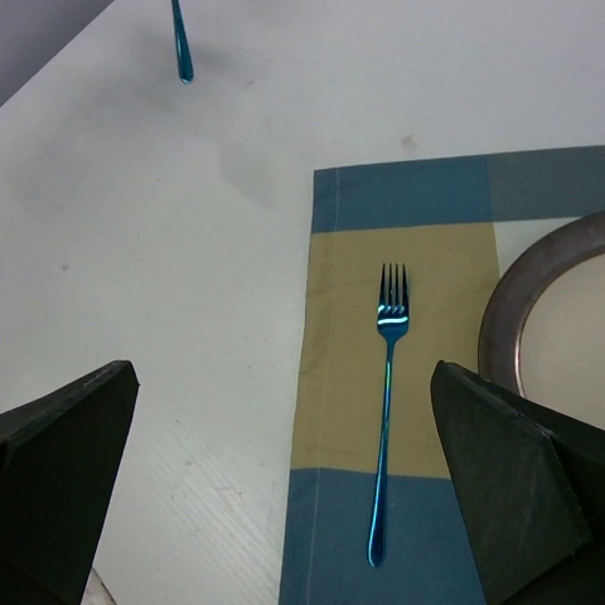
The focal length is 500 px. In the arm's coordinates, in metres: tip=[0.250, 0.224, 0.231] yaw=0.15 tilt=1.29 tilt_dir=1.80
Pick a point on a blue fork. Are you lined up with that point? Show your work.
Blue fork: pixel (386, 378)
Spot straight below the gripper: (367, 461)
Offset right in the picture ≈ 0.018 m
Offset up in the picture ≈ 0.058 m
Picture right, in the arm's axes = (cos(yaw), sin(yaw)) = (cos(0.15), sin(0.15)) = (0.989, 0.149)
Picture up, in the arm's axes = (-sin(yaw), cos(yaw)) = (-0.149, 0.989)
Move = offset right × picture right + offset up × picture up = 0.018 × (0.989, 0.149) + 0.058 × (-0.149, 0.989) = (0.009, 0.060) m
Target = tip + move = (0.250, 0.224) + (0.009, 0.060) = (0.259, 0.284) m
Length of the move = √(0.009² + 0.060²) = 0.061 m
Lined up (within 0.02 m)? 0.061 ≥ 0.02, so no
